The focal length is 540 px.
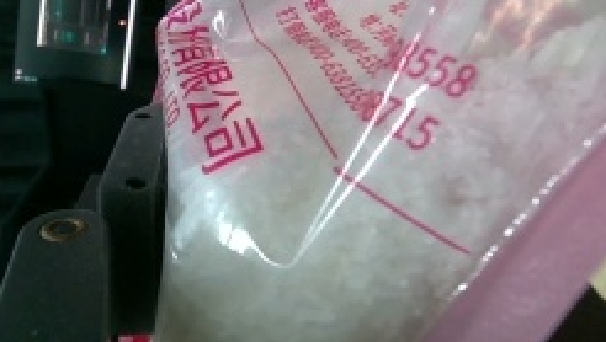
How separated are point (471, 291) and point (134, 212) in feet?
0.163

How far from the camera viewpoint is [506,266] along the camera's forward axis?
6.6cm

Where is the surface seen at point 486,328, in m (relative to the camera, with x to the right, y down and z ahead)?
(0.021, 0.018, 0.066)

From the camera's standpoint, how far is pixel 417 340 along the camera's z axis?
0.224 feet

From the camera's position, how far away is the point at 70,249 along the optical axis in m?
0.069

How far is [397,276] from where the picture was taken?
0.070 metres

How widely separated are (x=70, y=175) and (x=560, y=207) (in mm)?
1962

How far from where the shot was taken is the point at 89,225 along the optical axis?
0.075m

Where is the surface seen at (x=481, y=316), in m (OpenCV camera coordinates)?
(0.020, 0.017, 0.066)

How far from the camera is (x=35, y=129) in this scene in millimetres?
1866

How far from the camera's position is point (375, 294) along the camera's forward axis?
0.070 metres

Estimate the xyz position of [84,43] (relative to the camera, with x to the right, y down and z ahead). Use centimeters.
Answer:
(-65.3, -38.5, 151.5)

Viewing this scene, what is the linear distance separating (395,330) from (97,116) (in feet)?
5.722

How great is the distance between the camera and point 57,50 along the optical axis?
59.41 inches

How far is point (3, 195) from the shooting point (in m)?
1.918
